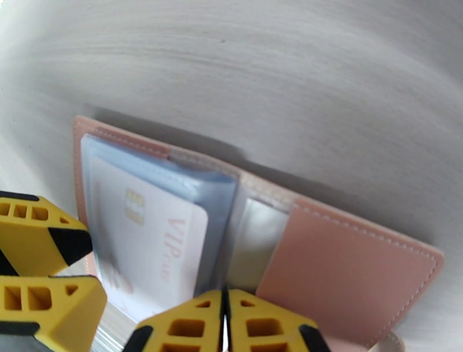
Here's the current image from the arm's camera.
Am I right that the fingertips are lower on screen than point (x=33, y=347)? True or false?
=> False.
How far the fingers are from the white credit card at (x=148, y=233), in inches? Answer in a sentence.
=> The separation between the fingertips and the white credit card at (x=148, y=233) measures 1.8 inches.
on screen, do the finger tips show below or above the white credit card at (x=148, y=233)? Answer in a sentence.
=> In the picture, the finger tips are below the white credit card at (x=148, y=233).
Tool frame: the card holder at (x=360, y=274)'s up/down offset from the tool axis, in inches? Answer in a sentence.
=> Looking through the wrist camera, the vertical separation between the gripper's forward line and the card holder at (x=360, y=274) is 1.2 inches up.
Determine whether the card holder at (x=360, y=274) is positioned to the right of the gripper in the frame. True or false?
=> true
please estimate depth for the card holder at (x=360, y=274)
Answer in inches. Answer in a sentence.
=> The camera is separated from the card holder at (x=360, y=274) by 2.5 inches.
